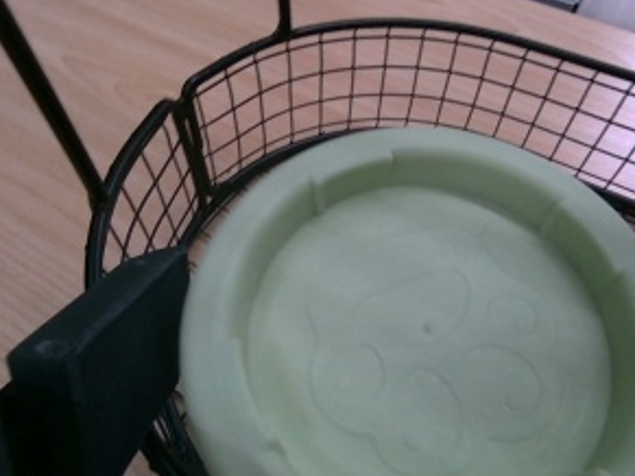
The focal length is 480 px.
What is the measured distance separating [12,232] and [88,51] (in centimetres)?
12.0

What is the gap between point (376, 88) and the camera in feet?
0.764

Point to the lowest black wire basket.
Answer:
[228,77]

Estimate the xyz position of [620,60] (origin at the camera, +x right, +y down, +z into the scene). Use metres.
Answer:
(0.168, -0.099, 0.246)

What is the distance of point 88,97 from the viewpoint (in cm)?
23.5

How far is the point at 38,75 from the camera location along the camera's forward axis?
90mm

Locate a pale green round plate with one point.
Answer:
(435, 348)

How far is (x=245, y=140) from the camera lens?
0.699 ft

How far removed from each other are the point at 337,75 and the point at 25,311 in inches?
6.59

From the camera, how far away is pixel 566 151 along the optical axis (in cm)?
20.5

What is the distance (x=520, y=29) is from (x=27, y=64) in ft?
0.857

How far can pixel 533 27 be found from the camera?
10.49 inches

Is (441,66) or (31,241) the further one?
(441,66)

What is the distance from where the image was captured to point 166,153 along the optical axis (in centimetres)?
21.1

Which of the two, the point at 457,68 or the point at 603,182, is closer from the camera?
the point at 603,182

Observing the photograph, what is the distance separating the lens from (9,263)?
0.178 metres

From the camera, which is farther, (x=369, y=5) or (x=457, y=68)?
(x=369, y=5)

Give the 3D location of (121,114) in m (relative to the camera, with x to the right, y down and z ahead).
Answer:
(-0.090, -0.057, 0.227)

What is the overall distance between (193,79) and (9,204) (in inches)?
3.98
